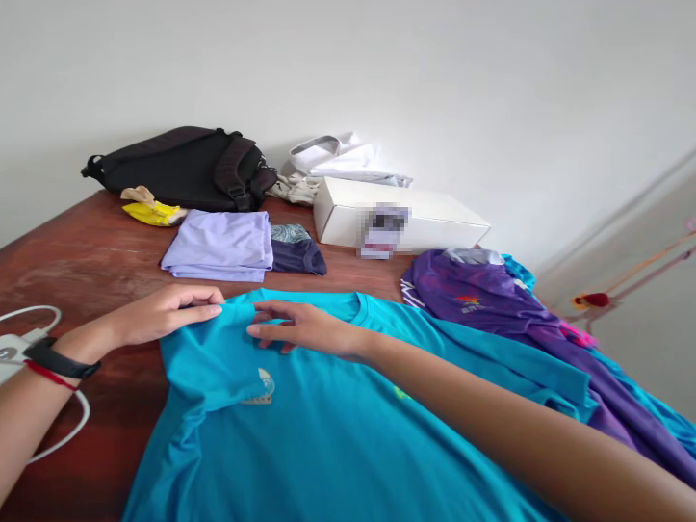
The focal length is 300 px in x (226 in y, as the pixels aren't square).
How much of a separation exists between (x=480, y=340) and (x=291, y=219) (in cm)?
51.4

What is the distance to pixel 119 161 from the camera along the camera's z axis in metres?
0.564

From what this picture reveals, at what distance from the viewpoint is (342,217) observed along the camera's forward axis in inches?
23.96

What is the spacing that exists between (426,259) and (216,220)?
44.8cm

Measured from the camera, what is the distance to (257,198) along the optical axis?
627 mm

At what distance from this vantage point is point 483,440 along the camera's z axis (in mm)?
315

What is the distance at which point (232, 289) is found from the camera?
1.531 ft

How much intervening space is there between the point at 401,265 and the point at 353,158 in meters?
0.480

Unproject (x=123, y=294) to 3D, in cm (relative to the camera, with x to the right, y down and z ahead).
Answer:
(-32.9, 6.9, 38.9)

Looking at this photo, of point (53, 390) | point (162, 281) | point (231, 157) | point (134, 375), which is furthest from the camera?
point (231, 157)

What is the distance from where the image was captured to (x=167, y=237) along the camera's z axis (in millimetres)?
527

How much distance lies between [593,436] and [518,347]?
0.568 ft

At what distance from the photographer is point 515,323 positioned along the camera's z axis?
530 millimetres

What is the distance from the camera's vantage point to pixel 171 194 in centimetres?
58.1

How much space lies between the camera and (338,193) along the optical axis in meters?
0.649

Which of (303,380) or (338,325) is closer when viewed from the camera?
(338,325)

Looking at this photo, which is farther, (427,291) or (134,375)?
(427,291)

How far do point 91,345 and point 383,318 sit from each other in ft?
1.267

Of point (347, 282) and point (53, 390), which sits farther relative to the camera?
point (347, 282)

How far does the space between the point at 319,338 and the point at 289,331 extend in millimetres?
33

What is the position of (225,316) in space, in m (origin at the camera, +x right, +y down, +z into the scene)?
(-0.145, 0.088, 0.340)

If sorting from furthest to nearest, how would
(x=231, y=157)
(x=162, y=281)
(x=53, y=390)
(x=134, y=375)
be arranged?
1. (x=231, y=157)
2. (x=162, y=281)
3. (x=134, y=375)
4. (x=53, y=390)

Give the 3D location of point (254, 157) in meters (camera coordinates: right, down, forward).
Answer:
(-0.249, -0.368, 0.740)
